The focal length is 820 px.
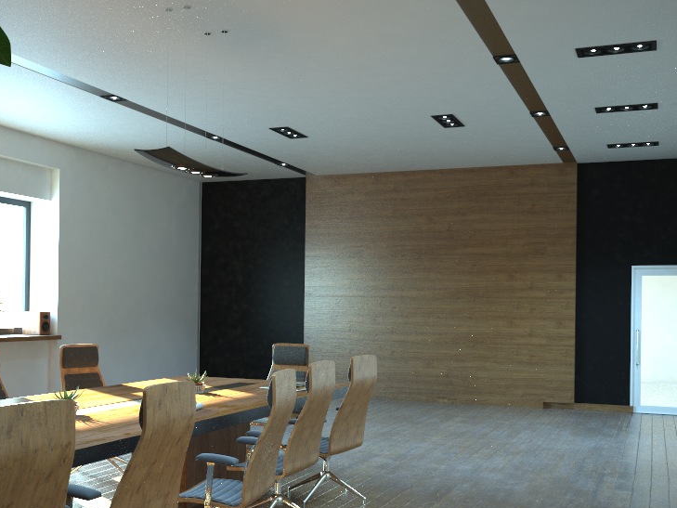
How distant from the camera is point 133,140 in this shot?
37.0ft

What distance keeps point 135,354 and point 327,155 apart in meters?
4.38

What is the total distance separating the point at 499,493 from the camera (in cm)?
652

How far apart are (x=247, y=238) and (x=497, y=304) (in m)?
4.55

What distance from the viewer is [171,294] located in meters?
14.0

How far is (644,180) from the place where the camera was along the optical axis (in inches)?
479

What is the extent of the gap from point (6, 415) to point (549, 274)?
34.8 feet

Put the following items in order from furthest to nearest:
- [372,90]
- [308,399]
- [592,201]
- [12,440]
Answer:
[592,201] → [372,90] → [308,399] → [12,440]

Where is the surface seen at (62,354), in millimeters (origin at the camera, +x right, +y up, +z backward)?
(-2418, -880, -7161)

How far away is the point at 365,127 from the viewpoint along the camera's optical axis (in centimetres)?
1029

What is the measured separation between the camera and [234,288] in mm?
14535

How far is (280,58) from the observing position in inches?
297

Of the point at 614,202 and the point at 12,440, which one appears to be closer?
the point at 12,440

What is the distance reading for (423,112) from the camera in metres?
9.49

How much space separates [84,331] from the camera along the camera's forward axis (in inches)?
467

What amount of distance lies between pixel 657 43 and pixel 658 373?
638cm

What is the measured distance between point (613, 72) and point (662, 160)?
4778mm

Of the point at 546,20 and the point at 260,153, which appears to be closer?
the point at 546,20

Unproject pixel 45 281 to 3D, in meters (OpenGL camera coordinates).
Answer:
(-4.09, -0.39, -11.43)

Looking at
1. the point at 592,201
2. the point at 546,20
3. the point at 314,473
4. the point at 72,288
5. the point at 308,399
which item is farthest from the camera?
the point at 592,201

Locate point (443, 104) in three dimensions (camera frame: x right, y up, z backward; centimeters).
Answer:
(114, 162, -910)

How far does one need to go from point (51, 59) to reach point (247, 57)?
182 cm

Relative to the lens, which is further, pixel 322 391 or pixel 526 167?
pixel 526 167
